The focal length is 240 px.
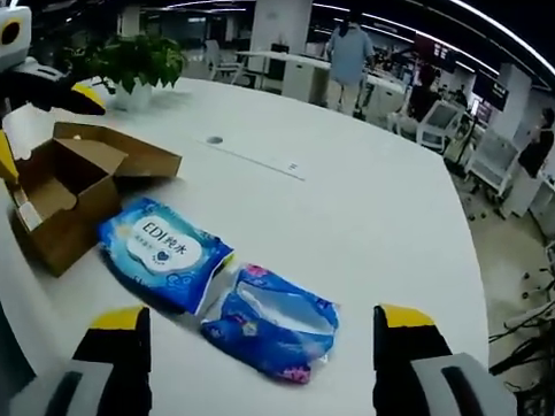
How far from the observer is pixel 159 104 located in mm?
781

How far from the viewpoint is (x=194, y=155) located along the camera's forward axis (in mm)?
519

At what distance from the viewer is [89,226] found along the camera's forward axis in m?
0.27

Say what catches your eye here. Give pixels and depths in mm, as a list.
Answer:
- floral pack (272, 322): 206 mm
- blue wipes pack (166, 253): 271 mm
- open cardboard box (70, 192): 356 mm

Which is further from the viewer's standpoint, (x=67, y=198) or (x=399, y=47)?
(x=399, y=47)

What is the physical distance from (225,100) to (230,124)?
0.26m

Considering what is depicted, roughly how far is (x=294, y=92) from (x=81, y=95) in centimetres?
321.0

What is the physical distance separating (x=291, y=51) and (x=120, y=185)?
5.61 meters

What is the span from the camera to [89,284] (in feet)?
0.79

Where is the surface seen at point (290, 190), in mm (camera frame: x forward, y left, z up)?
(473, -25, 35)

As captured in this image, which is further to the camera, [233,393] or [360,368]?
[360,368]

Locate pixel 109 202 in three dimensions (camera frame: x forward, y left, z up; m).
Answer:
(0.296, 0.246, 0.007)

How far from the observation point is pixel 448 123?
1.92 metres

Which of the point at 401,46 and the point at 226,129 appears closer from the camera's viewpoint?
the point at 226,129

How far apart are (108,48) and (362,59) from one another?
2411mm

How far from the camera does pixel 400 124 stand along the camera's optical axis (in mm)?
2183

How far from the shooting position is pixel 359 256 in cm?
36.8

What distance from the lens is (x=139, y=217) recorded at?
0.31 m
